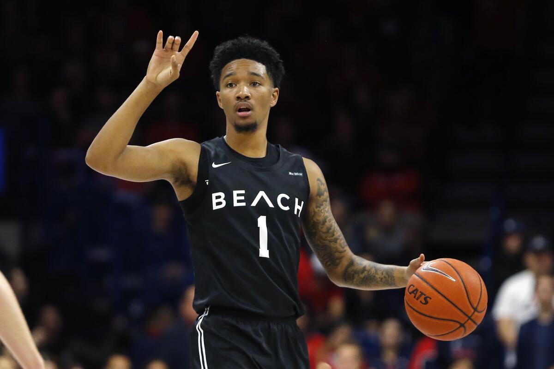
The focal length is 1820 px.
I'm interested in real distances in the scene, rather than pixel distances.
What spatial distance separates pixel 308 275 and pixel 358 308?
0.80 metres

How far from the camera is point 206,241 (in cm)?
889

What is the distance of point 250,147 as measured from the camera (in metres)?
9.45

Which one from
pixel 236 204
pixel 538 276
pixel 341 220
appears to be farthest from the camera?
pixel 341 220

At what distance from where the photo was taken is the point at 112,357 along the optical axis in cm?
1852

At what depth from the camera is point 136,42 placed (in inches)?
1027

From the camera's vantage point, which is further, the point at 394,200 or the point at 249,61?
the point at 394,200

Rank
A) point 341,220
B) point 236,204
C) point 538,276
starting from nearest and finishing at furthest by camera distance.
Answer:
point 236,204
point 538,276
point 341,220

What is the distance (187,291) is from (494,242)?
3.97m

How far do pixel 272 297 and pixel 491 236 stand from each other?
13.0 meters

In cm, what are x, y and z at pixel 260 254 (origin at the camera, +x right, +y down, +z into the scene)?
(-8, 34, 886)

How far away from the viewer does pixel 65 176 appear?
2328cm

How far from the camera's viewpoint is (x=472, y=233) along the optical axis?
83.3 ft

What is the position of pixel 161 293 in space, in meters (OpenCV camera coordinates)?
(-1.37, 1.29, 21.53)

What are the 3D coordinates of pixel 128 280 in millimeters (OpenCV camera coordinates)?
(-1803, 1160, 22000)

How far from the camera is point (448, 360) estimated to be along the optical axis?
18641 millimetres

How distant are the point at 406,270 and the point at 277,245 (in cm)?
87

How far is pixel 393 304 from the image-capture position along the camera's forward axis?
21.3m

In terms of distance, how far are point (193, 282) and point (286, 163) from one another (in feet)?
38.3

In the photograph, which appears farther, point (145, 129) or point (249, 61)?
point (145, 129)

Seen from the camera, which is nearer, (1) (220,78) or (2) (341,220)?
(1) (220,78)

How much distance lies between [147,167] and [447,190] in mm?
18346

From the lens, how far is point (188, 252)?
2211cm
